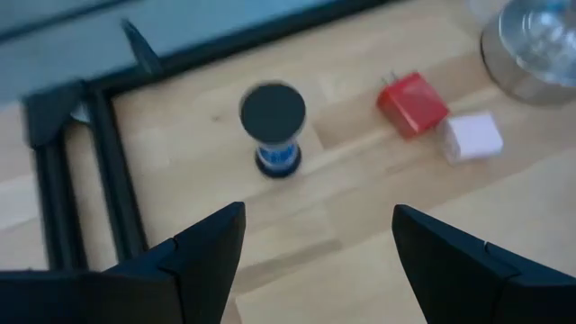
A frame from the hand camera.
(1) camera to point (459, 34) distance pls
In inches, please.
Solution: ~13.7in.
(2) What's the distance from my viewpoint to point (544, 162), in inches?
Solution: ~11.7in.
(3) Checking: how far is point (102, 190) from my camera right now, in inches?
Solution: ~11.1in.
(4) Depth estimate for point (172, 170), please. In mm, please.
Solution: ~289mm.
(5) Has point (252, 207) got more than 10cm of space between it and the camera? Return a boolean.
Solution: True
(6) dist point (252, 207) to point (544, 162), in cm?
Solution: ~30.0cm.
